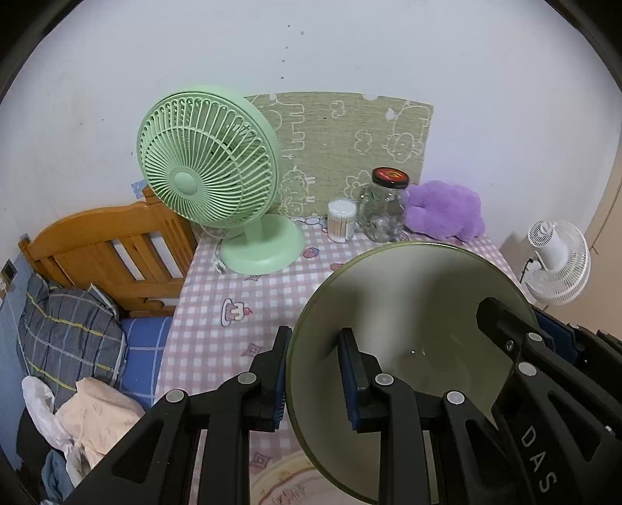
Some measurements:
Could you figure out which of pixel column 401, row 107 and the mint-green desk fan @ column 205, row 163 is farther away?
Pixel column 401, row 107.
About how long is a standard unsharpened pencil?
A standard unsharpened pencil is about 19 centimetres long.
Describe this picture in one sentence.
Black gripper jaws are at a round, pale dish-like object above a checked tablecloth, with a fan, a glass jar and a fluffy purple item behind it and a wooden bed to the left.
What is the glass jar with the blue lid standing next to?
The lid is black and red, not blue; it's by a purple fluffy item.
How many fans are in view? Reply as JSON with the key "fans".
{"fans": 2}
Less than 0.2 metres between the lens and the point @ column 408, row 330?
Yes.
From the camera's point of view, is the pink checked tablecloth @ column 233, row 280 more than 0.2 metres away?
Yes.
